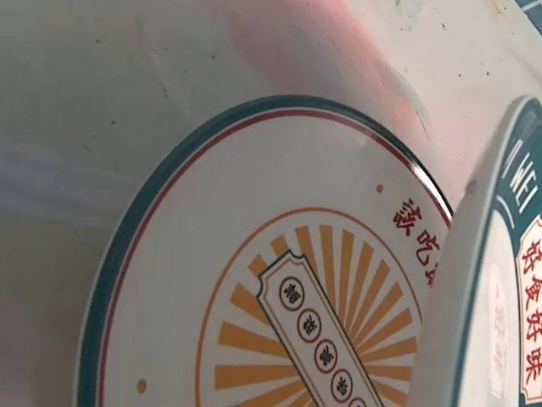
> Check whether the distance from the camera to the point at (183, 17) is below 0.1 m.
No
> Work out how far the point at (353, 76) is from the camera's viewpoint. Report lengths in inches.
10.4 in
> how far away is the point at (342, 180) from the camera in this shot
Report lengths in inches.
9.0 in
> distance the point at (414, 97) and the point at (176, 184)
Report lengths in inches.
7.1 in
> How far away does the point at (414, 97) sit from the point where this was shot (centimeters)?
29.7 cm
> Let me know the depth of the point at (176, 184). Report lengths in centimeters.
16.5 cm
